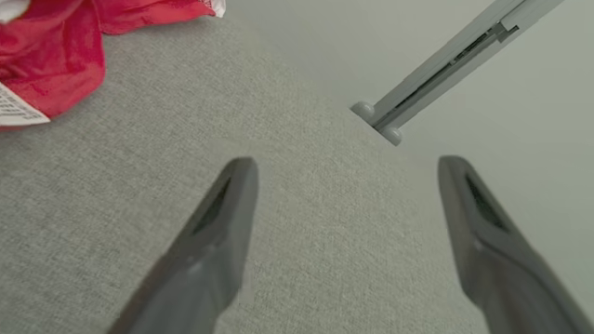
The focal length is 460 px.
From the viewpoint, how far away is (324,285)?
10.16 inches

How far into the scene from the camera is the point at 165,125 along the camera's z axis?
0.251m

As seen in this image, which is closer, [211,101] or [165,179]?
[165,179]

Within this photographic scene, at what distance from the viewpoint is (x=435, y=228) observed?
1.262ft

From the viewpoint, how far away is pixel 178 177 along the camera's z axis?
237mm

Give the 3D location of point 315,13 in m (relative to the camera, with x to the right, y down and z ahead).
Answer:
(0.027, -0.236, 0.689)

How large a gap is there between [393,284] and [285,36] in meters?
0.518

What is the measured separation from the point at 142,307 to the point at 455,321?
289mm

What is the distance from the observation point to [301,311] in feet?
0.780

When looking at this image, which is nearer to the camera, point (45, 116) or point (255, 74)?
point (45, 116)

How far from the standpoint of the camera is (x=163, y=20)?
28.6 cm

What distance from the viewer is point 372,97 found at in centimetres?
77.5

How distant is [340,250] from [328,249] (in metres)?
0.011

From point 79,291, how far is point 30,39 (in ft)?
0.334

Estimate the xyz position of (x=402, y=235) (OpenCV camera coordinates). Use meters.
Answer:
(0.077, 0.050, 0.338)

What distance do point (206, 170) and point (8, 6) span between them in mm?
114

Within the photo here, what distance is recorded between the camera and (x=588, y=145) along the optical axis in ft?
2.464

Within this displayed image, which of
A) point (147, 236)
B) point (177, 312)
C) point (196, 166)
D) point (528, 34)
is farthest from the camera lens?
point (528, 34)

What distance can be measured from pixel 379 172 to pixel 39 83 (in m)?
0.254

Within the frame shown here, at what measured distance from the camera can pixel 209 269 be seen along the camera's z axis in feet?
0.280

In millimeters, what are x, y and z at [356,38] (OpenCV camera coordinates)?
(93, -202, 706)

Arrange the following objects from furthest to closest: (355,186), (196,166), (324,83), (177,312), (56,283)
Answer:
(324,83), (355,186), (196,166), (56,283), (177,312)
